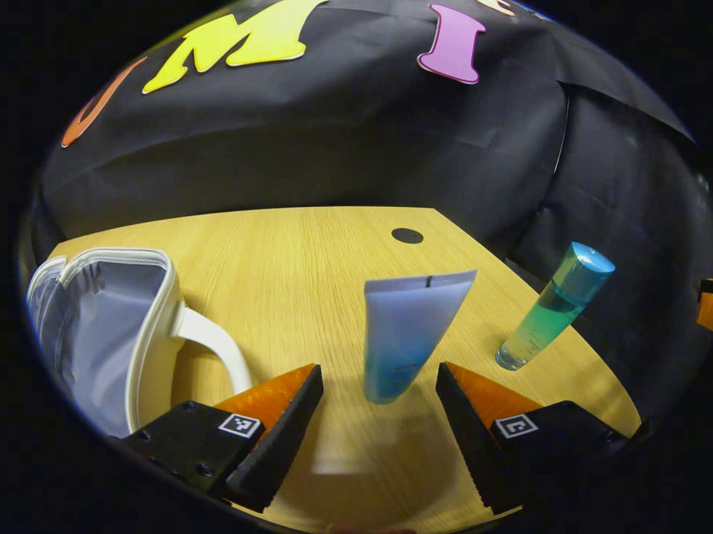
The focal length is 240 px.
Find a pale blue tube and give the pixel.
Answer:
(408, 331)

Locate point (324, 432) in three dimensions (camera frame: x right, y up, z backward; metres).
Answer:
(-0.026, -0.127, -0.124)

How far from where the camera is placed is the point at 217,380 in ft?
0.47

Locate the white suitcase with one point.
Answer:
[102, 334]

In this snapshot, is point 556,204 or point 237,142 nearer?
point 237,142

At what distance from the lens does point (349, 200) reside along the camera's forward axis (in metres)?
0.47

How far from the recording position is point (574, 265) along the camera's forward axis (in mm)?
101

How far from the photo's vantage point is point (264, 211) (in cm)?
42.4

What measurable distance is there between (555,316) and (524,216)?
24.65 inches

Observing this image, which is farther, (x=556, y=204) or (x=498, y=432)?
(x=556, y=204)

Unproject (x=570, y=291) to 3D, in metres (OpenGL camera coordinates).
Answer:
(0.136, -0.018, -0.106)

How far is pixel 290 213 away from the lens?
0.42 metres

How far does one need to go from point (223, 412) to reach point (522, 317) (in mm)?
313

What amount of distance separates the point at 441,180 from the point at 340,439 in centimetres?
53.2

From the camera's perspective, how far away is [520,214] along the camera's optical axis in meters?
0.57

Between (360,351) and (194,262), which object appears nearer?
(360,351)

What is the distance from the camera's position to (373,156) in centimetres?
40.6

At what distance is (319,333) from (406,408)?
0.342 feet

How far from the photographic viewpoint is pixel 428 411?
5.56 inches
